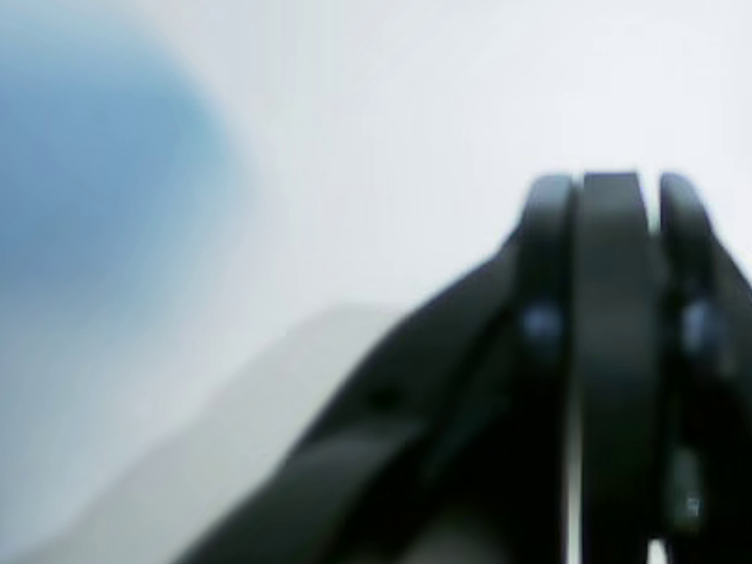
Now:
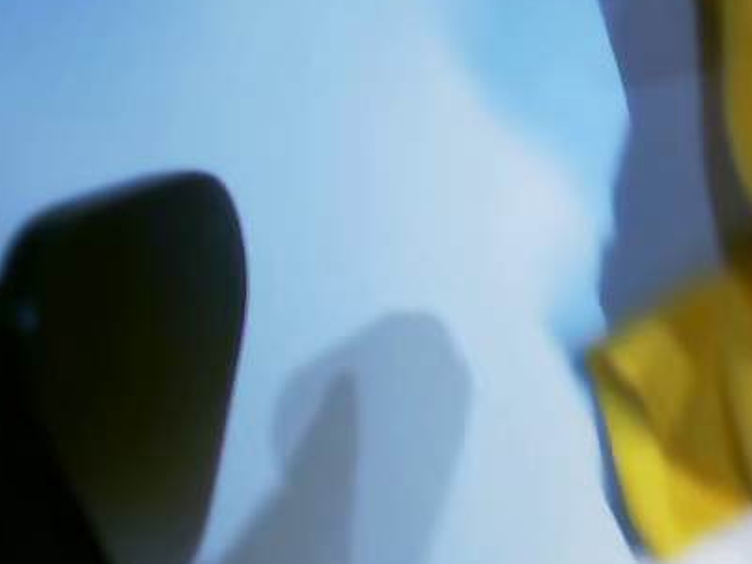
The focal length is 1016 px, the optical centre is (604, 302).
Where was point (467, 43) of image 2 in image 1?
out of view
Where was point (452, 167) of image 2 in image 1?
out of view
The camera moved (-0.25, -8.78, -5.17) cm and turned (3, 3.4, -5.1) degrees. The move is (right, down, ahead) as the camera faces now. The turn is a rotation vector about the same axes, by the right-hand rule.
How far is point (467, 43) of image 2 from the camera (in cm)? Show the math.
Match in image 1: out of view, so can't triangulate
Depth by eye ≈ 20.2 cm
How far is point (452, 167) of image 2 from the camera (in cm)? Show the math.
Match in image 1: out of view, so can't triangulate
Depth by eye ≈ 20.1 cm
